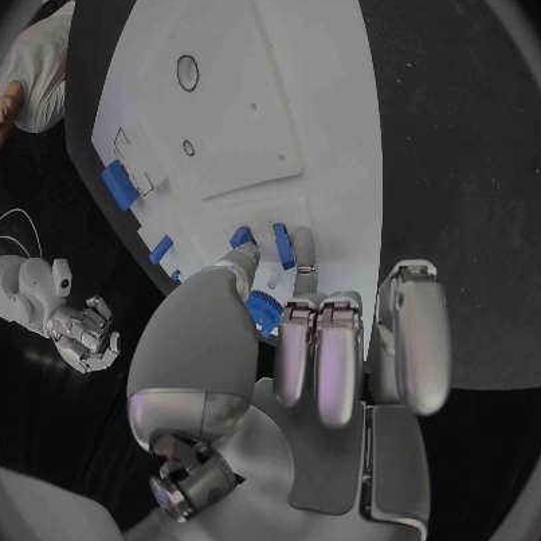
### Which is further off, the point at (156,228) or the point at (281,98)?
the point at (156,228)

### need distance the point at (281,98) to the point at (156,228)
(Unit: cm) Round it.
~24 centimeters

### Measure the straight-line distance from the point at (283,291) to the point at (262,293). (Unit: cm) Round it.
~4 centimeters

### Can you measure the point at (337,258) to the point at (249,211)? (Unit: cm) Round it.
~8 centimeters

